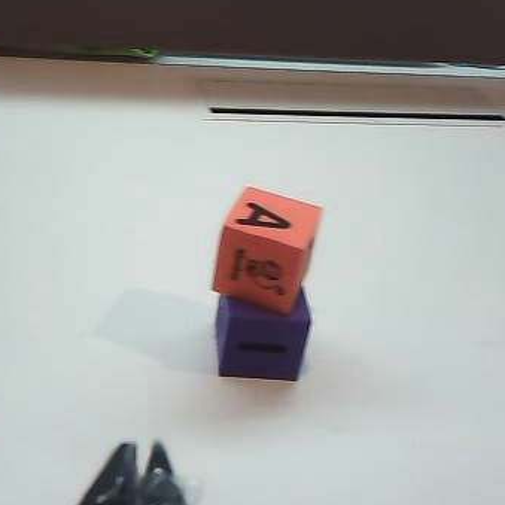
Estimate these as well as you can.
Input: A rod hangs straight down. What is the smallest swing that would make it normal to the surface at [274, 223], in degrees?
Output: Approx. 1°
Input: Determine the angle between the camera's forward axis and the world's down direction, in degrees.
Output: Approx. 54°
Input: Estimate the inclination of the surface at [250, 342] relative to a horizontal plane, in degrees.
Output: Approx. 89°
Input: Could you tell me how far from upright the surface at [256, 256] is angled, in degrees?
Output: Approx. 1°
